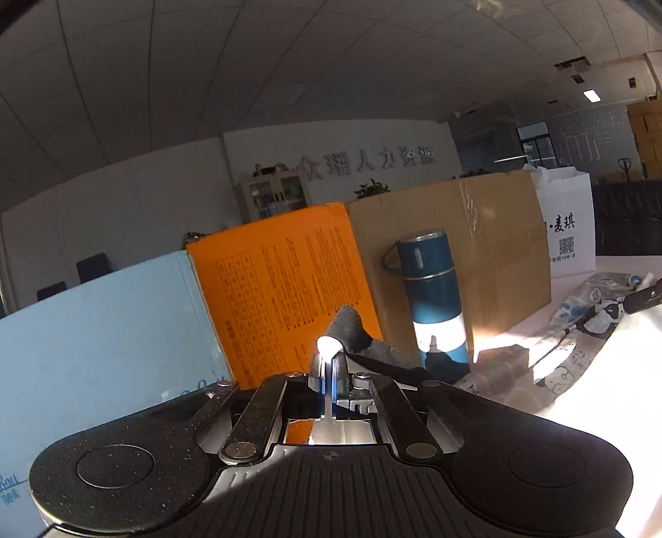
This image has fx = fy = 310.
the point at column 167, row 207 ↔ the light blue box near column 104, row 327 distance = 377.7 centimeters
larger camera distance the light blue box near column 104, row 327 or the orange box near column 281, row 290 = the orange box
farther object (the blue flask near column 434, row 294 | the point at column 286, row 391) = the blue flask near column 434, row 294
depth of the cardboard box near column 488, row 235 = 45.8 centimeters
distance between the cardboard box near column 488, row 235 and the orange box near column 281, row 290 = 34.3 centimeters
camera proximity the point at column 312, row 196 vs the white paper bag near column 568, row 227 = the white paper bag near column 568, row 227
